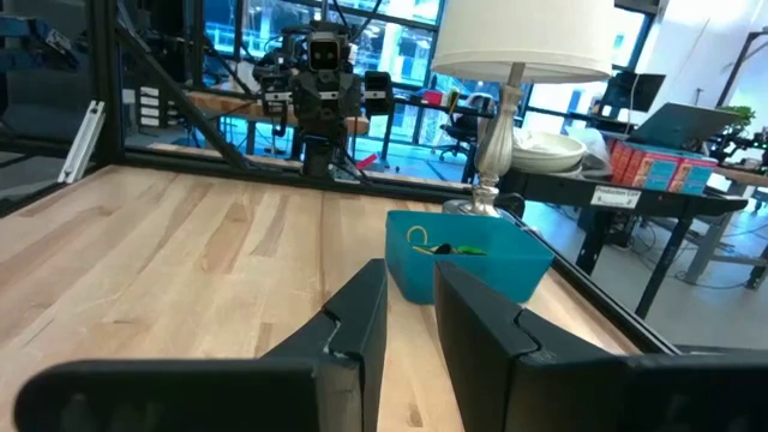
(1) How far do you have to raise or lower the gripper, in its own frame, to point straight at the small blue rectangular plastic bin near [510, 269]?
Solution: You'd move 15.8 cm down.
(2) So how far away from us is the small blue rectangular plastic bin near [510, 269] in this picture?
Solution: Roughly 44.2 cm from the viewpoint.
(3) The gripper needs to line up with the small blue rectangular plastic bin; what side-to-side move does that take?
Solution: Around 13.5 cm right.
